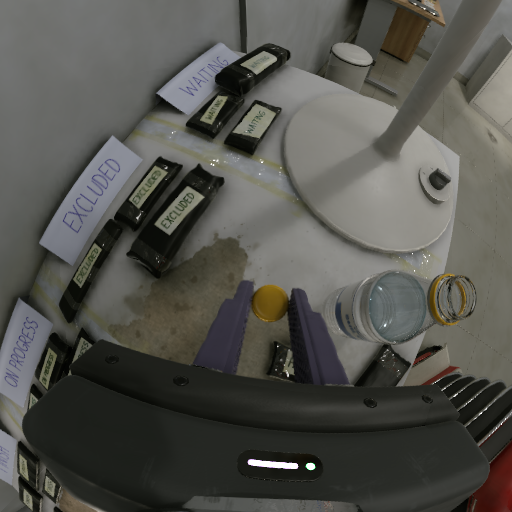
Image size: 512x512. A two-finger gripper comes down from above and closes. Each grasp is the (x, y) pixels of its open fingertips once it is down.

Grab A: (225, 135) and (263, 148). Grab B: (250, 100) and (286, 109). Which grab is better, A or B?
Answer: A

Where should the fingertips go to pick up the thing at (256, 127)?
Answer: [[235, 120], [274, 134]]

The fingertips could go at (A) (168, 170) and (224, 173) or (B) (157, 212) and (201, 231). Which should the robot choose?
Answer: B

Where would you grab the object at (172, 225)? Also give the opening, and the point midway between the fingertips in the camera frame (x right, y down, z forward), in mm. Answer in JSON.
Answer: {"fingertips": [[159, 204], [202, 237]], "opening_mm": 87, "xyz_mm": [-106, -50, 332]}

